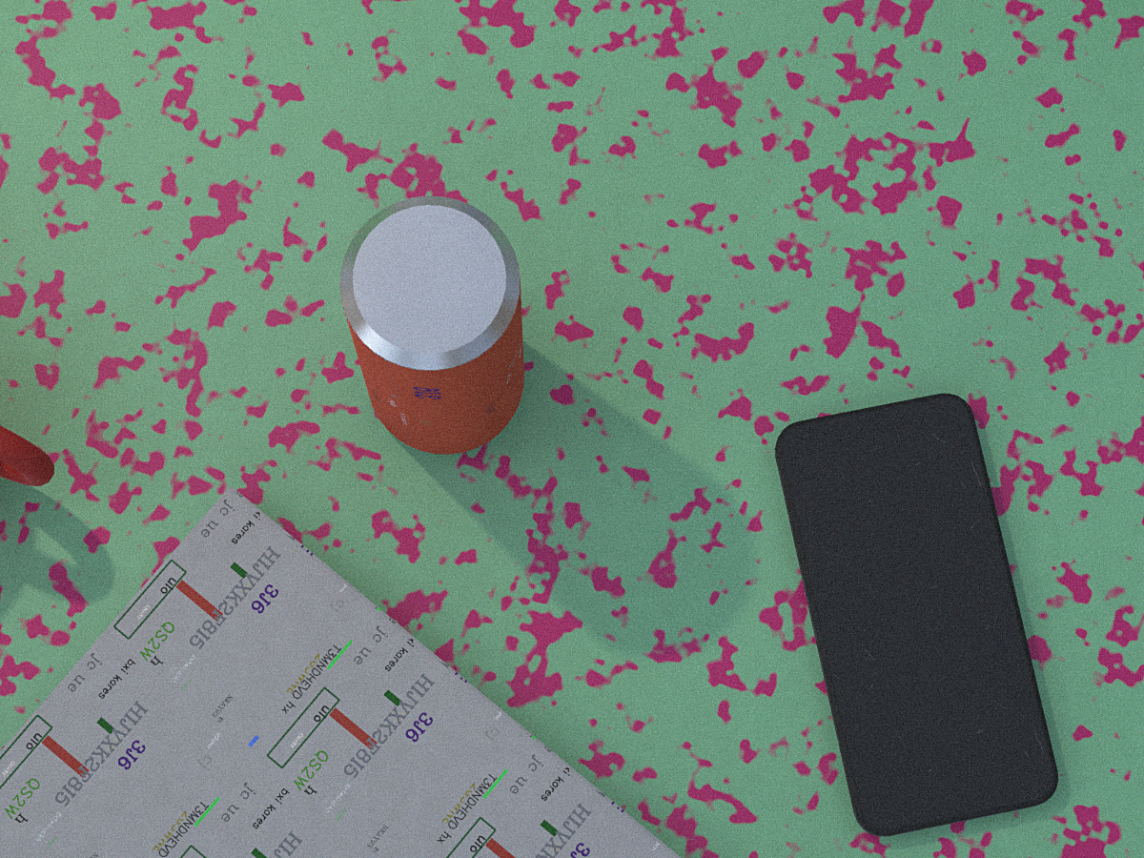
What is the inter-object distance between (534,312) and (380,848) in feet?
0.624

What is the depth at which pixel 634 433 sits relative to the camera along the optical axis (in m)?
0.946

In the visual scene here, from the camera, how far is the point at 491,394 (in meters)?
0.876

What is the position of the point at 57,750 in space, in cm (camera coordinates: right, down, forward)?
(-16.6, 10.4, 90.3)

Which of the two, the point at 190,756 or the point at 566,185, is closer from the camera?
the point at 190,756

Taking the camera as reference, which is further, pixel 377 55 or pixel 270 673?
pixel 377 55

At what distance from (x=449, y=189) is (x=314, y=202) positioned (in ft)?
0.154

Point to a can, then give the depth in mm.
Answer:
(436, 322), 815 mm

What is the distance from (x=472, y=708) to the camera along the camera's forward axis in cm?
90.7

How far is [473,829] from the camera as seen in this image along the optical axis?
89.9 centimetres

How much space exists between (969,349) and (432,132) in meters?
0.199

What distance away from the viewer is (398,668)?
2.983 feet

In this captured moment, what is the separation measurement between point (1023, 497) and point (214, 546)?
0.890 ft

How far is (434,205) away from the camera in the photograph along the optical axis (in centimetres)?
82.3

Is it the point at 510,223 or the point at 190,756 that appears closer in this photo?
the point at 190,756

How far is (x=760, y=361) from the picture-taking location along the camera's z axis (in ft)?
3.122

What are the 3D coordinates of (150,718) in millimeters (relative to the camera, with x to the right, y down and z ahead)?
(-137, 94, 905)

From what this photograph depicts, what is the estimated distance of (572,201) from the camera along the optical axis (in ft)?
3.158
